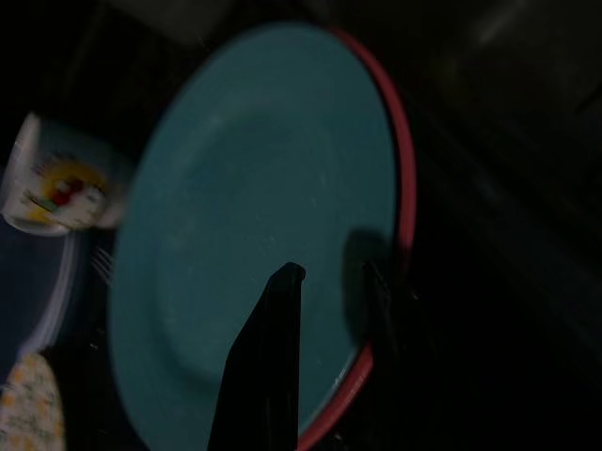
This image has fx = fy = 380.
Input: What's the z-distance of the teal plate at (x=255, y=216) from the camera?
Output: 7.9 inches.
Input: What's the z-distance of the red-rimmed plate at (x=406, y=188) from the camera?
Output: 4.6 inches.
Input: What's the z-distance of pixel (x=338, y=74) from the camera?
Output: 6.1 inches.
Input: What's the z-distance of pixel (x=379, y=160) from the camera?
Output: 5.1 inches.
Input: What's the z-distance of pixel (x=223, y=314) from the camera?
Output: 7.8 inches.
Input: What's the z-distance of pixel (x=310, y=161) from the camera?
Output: 6.9 inches.
